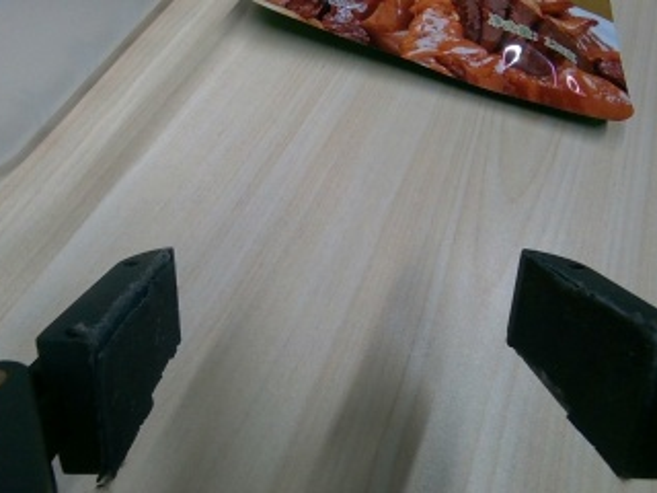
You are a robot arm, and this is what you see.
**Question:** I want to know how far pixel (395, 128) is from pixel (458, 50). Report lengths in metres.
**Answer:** 0.046 m

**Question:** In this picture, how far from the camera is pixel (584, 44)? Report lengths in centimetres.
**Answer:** 19.7 cm

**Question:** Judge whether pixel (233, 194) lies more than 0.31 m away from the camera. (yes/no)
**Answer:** no

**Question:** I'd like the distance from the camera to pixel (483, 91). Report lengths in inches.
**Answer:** 7.3 in

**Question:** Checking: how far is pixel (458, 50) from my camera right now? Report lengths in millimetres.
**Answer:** 182 mm

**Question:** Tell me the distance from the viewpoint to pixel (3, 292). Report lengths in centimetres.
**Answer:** 11.8 cm

